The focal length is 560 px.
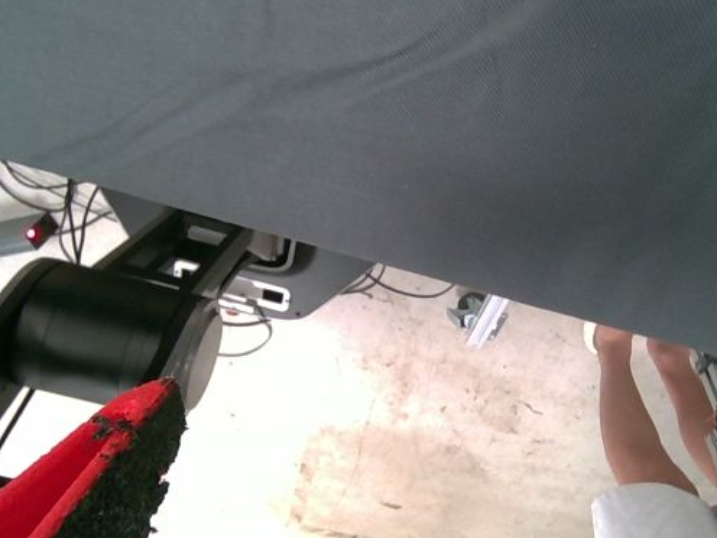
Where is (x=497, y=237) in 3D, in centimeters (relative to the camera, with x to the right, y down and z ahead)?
(5.5, -1.2, 21.4)

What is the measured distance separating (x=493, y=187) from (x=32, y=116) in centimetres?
17.0

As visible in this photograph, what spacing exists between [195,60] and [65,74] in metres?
0.048

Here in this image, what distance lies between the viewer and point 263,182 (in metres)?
0.215

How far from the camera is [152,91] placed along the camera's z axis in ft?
0.648

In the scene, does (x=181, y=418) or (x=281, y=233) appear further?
(x=281, y=233)

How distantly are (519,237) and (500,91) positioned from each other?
60 mm

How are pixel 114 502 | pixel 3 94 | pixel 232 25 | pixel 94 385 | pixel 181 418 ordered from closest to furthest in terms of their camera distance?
1. pixel 114 502
2. pixel 181 418
3. pixel 232 25
4. pixel 3 94
5. pixel 94 385

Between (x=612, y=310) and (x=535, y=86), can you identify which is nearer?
(x=535, y=86)

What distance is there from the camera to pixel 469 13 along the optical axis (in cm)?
16.4

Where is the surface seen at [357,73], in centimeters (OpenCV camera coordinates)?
(0.0, -6.4, 18.2)

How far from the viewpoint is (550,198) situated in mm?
199

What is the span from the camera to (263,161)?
208 mm

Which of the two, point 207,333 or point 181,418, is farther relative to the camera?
point 207,333

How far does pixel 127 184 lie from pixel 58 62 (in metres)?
0.048

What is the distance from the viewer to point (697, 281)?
0.692 feet

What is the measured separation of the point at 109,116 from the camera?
0.206 m

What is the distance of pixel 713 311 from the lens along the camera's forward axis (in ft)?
0.720

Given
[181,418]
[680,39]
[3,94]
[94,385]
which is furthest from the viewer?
[94,385]

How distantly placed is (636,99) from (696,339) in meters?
0.118

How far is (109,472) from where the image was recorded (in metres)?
0.073

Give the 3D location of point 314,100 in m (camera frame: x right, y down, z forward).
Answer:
(-0.015, -0.057, 0.190)

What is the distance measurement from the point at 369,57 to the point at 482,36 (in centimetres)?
3.6
